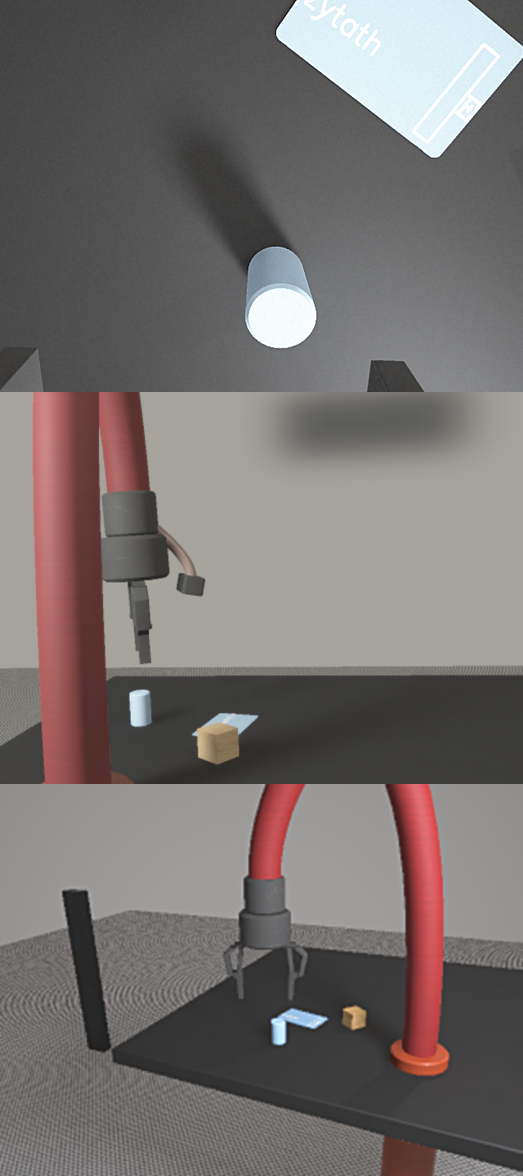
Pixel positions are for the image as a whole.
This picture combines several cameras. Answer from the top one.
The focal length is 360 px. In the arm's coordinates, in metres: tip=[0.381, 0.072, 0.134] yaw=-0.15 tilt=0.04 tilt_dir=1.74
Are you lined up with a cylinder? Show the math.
Cylinder: pixel (279, 299)
Where the gripper would land: (230, 254)
Offset right in the picture ≈ 0.020 m
Offset up in the picture ≈ 0.000 m
Picture right, in the arm's axes = (cos(yaw), sin(yaw)) = (cos(-0.15), sin(-0.15)) = (0.989, -0.149)
Picture up, in the arm's axes = (-sin(yaw), cos(yaw)) = (0.149, 0.989)
Move = offset right × picture right + offset up × picture up = 0.020 × (0.989, -0.149) + 0.000 × (0.149, 0.989) = (0.020, -0.003) m
Goal = tip + move = (0.381, 0.072) + (0.020, -0.003) = (0.401, 0.069) m
Distance to move = √(0.020² + (-0.003)²) = 0.02022 m
Lined up (within 0.02 m)? 0.02022 ≥ 0.02, so no
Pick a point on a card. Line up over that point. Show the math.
Card: pixel (406, 60)
Where the gripper would land: (230, 254)
Offset right in the picture ≈ 0.070 m
Offset up in the picture ≈ 0.086 m
Picture right, in the arm's axes = (cos(yaw), sin(yaw)) = (cos(-0.15), sin(-0.15)) = (0.989, -0.149)
Picture up, in the arm's axes = (-sin(yaw), cos(yaw)) = (0.149, 0.989)
Move = offset right × picture right + offset up × picture up = 0.070 × (0.989, -0.149) + 0.086 × (0.149, 0.989) = (0.082, 0.075) m
Goal = tip + move = (0.381, 0.072) + (0.082, 0.075) = (0.463, 0.147) m
Distance to move = √(0.082² + 0.075²) = 0.111 m
Already lined up (within 0.02 m)? 0.111 ≥ 0.02, so no
